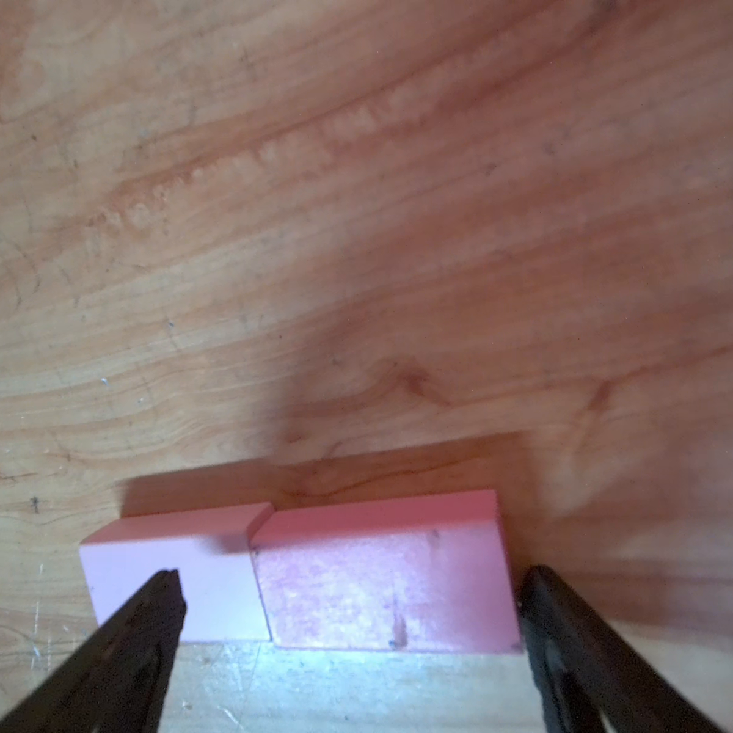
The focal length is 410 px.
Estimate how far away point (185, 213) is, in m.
0.115
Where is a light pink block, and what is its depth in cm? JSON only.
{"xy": [388, 573], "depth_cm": 9.0}
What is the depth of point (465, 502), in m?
0.093
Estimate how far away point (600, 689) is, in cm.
6.8
